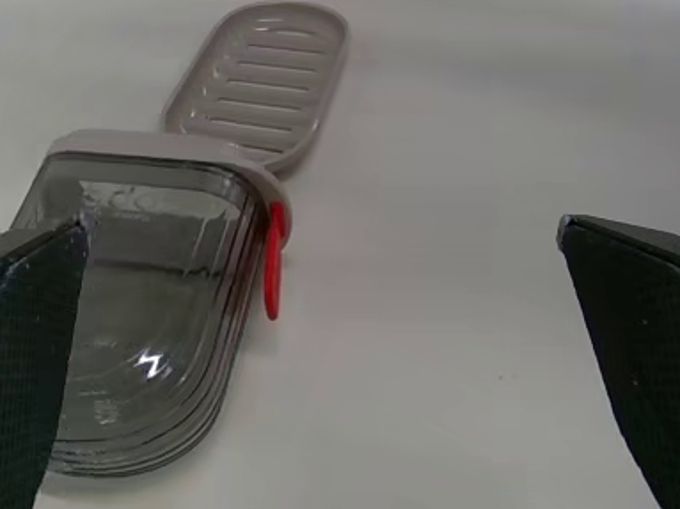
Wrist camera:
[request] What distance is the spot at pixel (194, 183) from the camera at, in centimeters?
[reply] 19.1 cm, roughly.
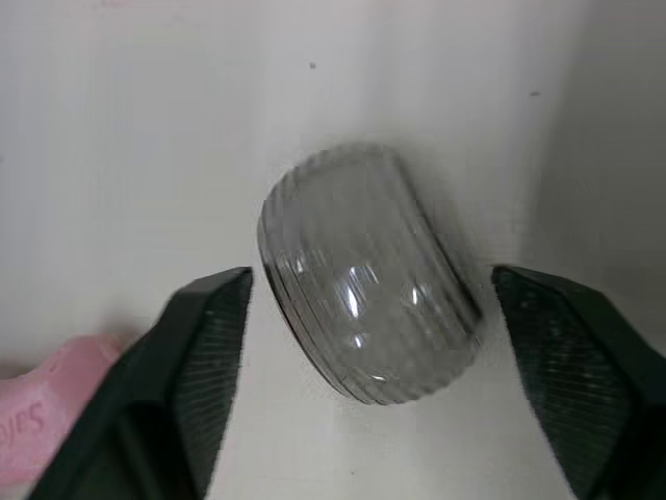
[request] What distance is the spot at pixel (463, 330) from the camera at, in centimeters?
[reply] 9.2 cm, roughly.
